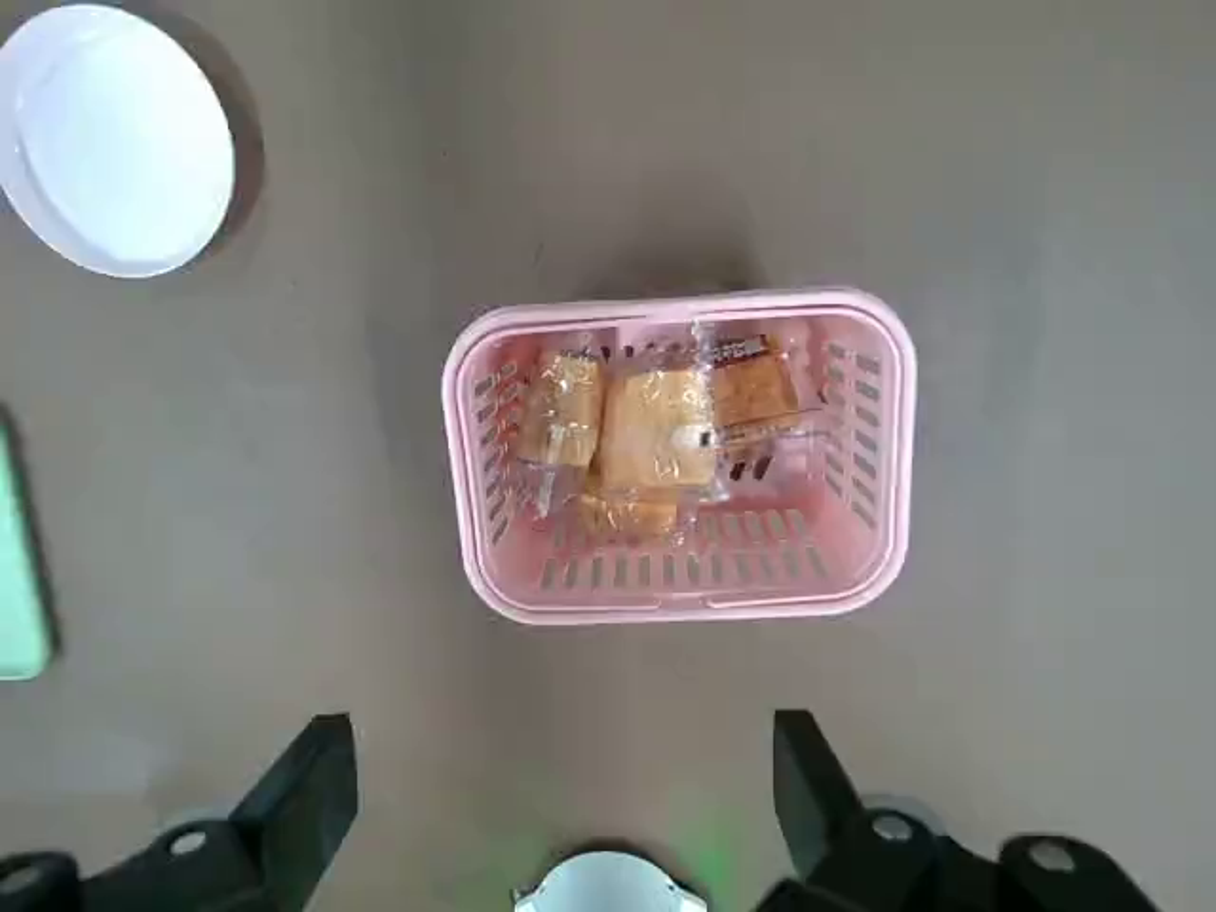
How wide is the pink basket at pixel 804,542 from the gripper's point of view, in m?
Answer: 0.276 meters.
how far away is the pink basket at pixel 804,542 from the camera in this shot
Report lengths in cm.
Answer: 53.4 centimeters.
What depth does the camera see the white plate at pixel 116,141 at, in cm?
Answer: 55.0 centimeters.
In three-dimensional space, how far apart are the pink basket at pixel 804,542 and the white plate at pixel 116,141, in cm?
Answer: 59.5 centimeters.
